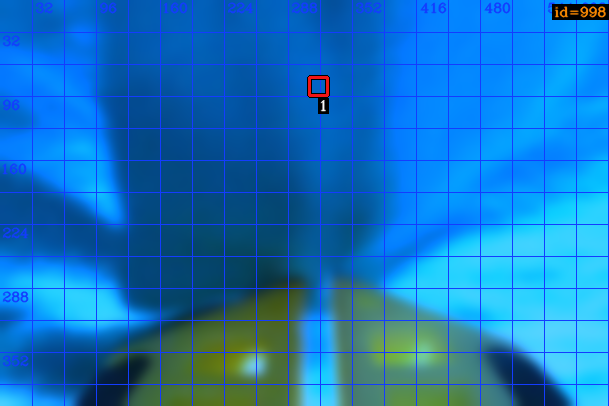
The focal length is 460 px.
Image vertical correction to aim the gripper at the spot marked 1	up
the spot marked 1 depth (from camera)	0.07 meters
